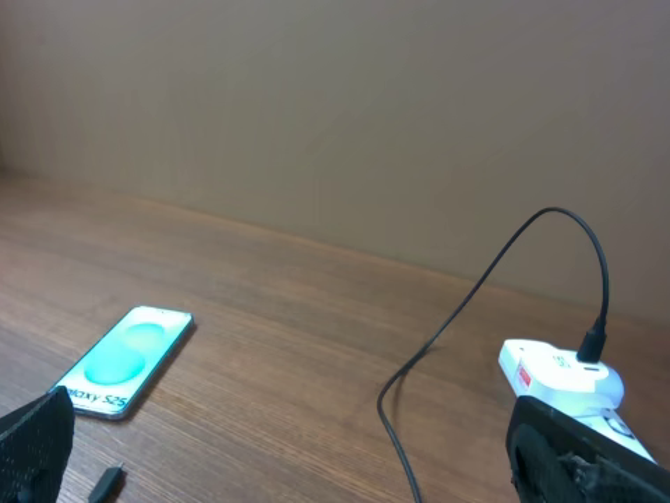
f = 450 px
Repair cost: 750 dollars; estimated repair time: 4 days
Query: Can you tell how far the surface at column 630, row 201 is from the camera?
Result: Approx. 53.0 centimetres
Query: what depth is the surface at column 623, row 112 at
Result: Approx. 50.3 centimetres
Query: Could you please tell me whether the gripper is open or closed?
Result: Open
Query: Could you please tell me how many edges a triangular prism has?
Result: Nine edges
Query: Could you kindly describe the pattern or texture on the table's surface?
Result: Brown wood grain
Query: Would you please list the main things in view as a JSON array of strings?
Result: ["smartphone", "black cable", "white plug-like block", "wooden table", "plain wall-like surface", "black gripper fingers"]
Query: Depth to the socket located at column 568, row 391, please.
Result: Approx. 34.5 centimetres
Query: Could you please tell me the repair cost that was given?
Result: The repair cost is 750 dollars.
